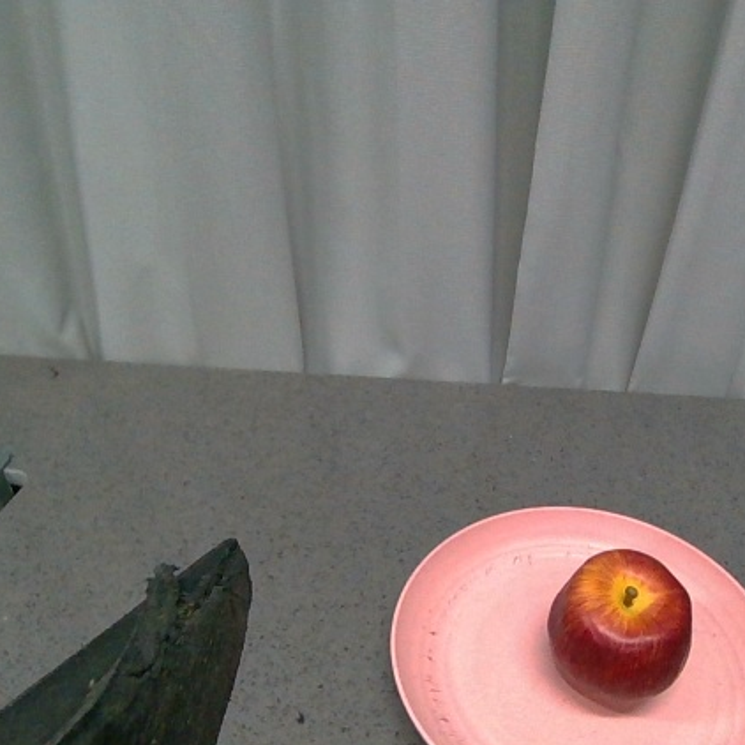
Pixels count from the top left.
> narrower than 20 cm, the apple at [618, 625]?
Yep
